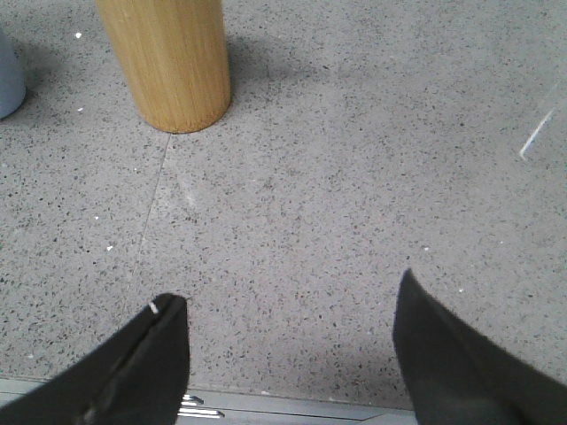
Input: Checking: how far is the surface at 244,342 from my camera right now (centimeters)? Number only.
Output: 27.4
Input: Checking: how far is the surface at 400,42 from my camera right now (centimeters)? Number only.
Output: 41.0
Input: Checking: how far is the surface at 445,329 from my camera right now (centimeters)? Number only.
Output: 8.8
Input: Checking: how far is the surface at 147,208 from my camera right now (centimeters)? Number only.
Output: 32.1
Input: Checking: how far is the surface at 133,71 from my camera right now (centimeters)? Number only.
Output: 30.2
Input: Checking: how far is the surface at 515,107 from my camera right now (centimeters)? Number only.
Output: 37.0
